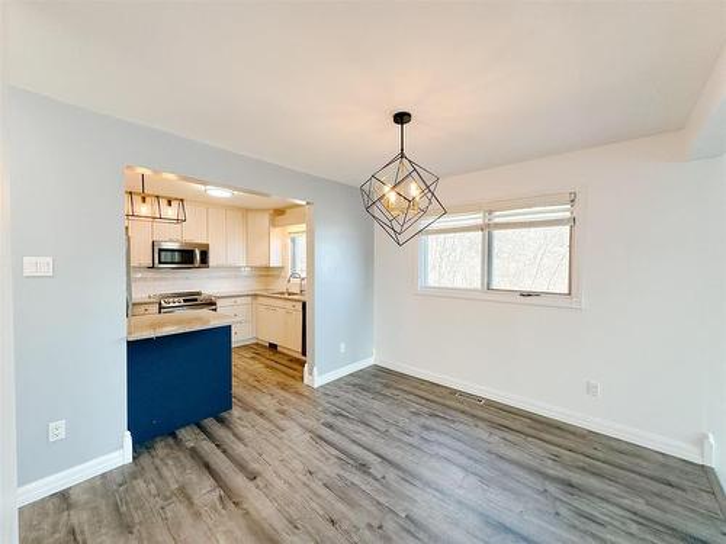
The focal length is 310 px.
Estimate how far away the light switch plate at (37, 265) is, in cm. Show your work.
Endpoints: (22, 266), (53, 266)
True span: about 18.4 cm
Span in pixels = 53 - 22 = 31 px
Distance = focal length * true span / span in pixels = 310 * 18.4 / 31 = 184.0 cm
